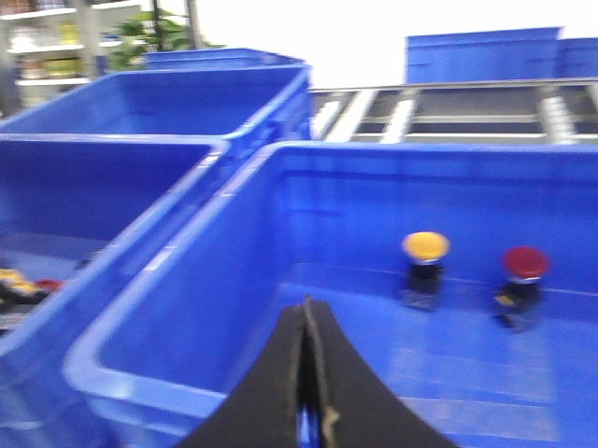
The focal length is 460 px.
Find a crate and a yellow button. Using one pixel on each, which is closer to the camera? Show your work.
Crate: at (511, 53), depth ≈ 100.9 cm
Yellow button: at (424, 246), depth ≈ 42.4 cm
Comparison: 42.4 < 100.9
Closer: yellow button
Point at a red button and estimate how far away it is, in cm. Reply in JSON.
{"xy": [526, 261], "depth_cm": 39.3}
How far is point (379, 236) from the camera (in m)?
0.487
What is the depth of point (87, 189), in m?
0.595
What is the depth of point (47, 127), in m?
0.742
